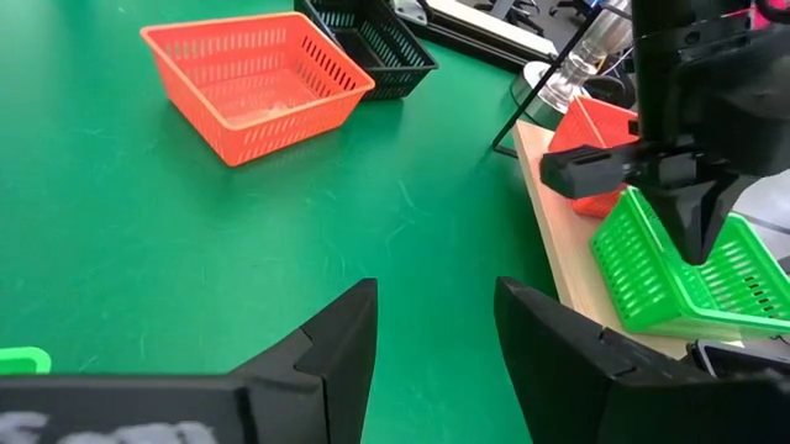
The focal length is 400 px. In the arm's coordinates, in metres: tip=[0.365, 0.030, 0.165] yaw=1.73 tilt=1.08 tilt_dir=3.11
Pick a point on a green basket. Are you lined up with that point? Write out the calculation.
Green basket: pixel (720, 300)
Going straight down, the gripper lands at: (316, 428)
Error right in the image ~ 0.340 m
Error up in the image ~ 0.121 m
Image right, in the arm's axes = (cos(yaw), sin(yaw)) = (cos(1.73), sin(1.73)) = (-0.159, 0.987)
Image up, in the arm's axes = (-sin(yaw), cos(yaw)) = (-0.987, -0.159)
Move = error right * image right + error up * image up = 0.340 * (-0.159, 0.987) + 0.121 * (-0.987, -0.159) = (-0.173, 0.316) m
New position = tip + move = (0.365, 0.030) + (-0.173, 0.316) = (0.192, 0.346) m
Distance to move = sqrt((-0.173)**2 + 0.316**2) = 0.360 m
Lined up (within 0.02 m)? 0.360 >= 0.02, so no
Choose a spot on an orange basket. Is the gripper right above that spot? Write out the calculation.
Orange basket: pixel (267, 86)
Going straight down, the gripper lands at: (316, 428)
Error right in the image ~ -0.088 m
Error up in the image ~ 0.289 m
Image right, in the arm's axes = (cos(yaw), sin(yaw)) = (cos(1.73), sin(1.73)) = (-0.159, 0.987)
Image up, in the arm's axes = (-sin(yaw), cos(yaw)) = (-0.987, -0.159)
Move = error right * image right + error up * image up = -0.088 * (-0.159, 0.987) + 0.289 * (-0.987, -0.159) = (-0.271, -0.133) m
New position = tip + move = (0.365, 0.030) + (-0.271, -0.133) = (0.094, -0.103) m
Distance to move = sqrt((-0.271)**2 + (-0.133)**2) = 0.302 m
Lined up (within 0.02 m)? 0.302 >= 0.02, so no
